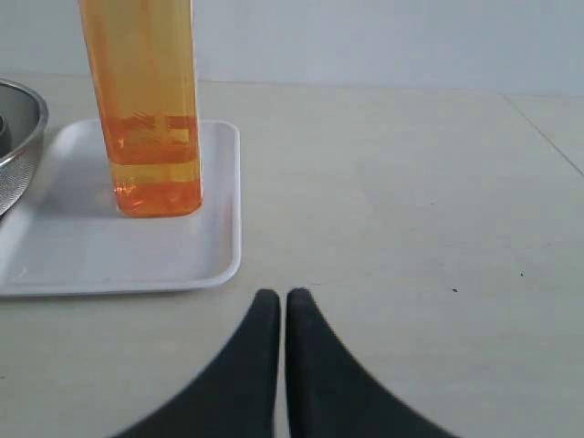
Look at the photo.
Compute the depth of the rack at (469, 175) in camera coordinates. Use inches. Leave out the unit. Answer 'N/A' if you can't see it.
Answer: N/A
Give a pixel on the tray, and its distance along the optical axis in inches. Answer 'N/A' if you can't see it.
Answer: (119, 251), 14.5 inches
Depth to the surface at (192, 55), please. Use inches. Leave out the unit.
Answer: 12.7
